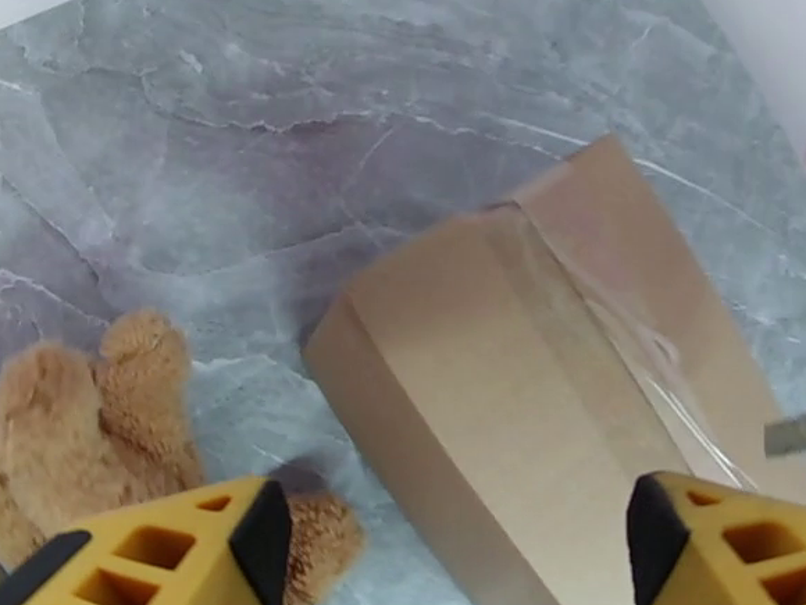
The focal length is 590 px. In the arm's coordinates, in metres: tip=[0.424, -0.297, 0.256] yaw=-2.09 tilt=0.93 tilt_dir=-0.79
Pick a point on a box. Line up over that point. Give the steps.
Box: pixel (539, 353)
Where the gripper would land: (317, 460)
Offset right in the picture ≈ 0.052 m
Offset up in the picture ≈ 0.041 m
Picture right, in the arm's axes = (cos(yaw), sin(yaw)) = (cos(-2.09), sin(-2.09)) = (-0.496, -0.868)
Picture up, in the arm's axes = (-sin(yaw), cos(yaw)) = (0.868, -0.496)
Move = offset right * picture right + offset up * picture up = 0.052 * (-0.496, -0.868) + 0.041 * (0.868, -0.496) = (0.010, -0.065) m
Goal = tip + move = (0.424, -0.297) + (0.010, -0.065) = (0.434, -0.362) m
Length of the move = sqrt(0.010^2 + (-0.065)^2) = 0.066 m
Lined up to begin with (within 0.02 m)? 0.066 >= 0.02, so no
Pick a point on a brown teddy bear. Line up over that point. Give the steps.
Brown teddy bear: pixel (77, 436)
Where the gripper would land: (317, 460)
Offset right in the picture ≈ -0.102 m
Offset up in the picture ≈ 0.001 m
Picture right, in the arm's axes = (cos(yaw), sin(yaw)) = (cos(-2.09), sin(-2.09)) = (-0.496, -0.868)
Picture up, in the arm's axes = (-sin(yaw), cos(yaw)) = (0.868, -0.496)
Move = offset right * picture right + offset up * picture up = -0.102 * (-0.496, -0.868) + 0.001 * (0.868, -0.496) = (0.051, 0.088) m
Goal = tip + move = (0.424, -0.297) + (0.051, 0.088) = (0.475, -0.209) m
Length of the move = sqrt(0.051^2 + 0.088^2) = 0.102 m
Lined up to begin with (within 0.02 m)? 0.102 >= 0.02, so no
